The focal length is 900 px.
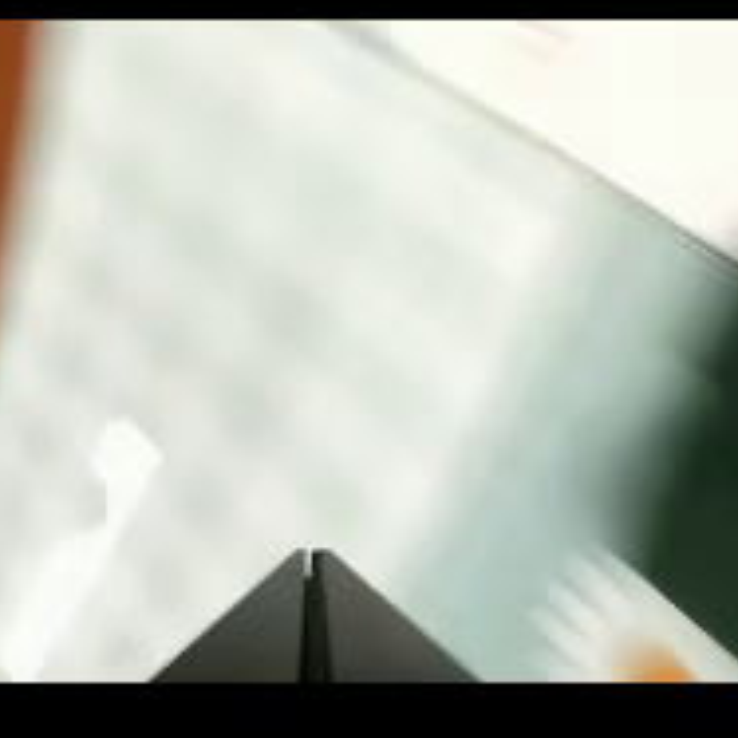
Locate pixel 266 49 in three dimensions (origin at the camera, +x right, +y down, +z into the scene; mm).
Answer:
(-66, -204, 580)

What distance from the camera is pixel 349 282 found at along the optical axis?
552mm

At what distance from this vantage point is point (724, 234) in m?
0.454

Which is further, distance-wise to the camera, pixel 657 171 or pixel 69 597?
pixel 69 597

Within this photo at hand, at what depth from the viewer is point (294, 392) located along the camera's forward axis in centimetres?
58.0

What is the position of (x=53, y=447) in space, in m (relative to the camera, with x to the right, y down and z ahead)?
(-0.246, 0.061, 0.688)

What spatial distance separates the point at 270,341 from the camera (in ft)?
1.920

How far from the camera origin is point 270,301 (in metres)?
0.582

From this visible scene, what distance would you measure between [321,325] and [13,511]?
33.1 cm

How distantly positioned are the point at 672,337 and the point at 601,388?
0.044 meters

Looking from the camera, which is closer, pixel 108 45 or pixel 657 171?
pixel 657 171

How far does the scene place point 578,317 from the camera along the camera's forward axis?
19.30 inches

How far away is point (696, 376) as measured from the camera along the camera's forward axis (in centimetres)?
46.4

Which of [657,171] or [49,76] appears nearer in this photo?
[657,171]

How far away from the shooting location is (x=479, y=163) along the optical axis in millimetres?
513

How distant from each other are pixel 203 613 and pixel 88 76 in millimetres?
399

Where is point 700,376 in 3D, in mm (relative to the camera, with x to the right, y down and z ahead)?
(163, 4, 462)

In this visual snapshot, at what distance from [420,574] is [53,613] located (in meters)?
0.331

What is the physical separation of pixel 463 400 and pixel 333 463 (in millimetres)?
99

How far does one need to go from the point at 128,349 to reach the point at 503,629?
32.3 centimetres

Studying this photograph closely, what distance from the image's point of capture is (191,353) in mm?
617
